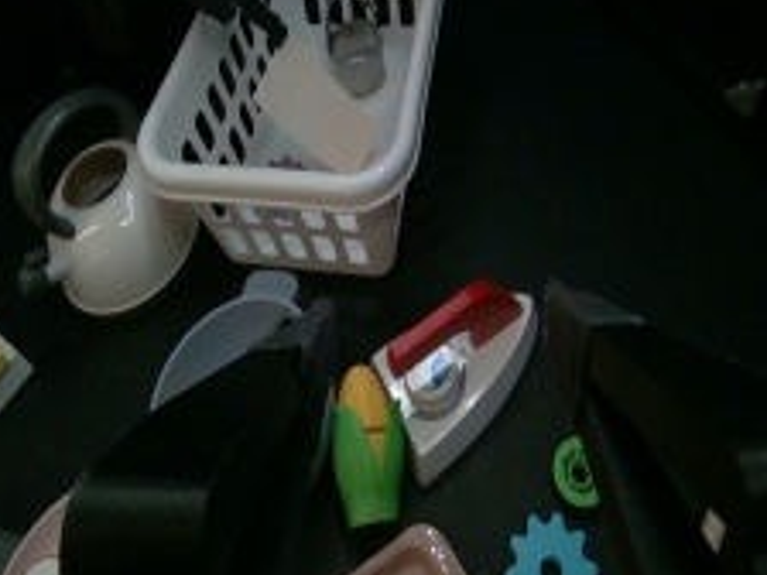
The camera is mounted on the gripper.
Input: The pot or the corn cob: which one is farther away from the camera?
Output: pot
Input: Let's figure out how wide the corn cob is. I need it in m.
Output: 0.042
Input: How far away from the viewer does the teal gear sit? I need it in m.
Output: 0.315
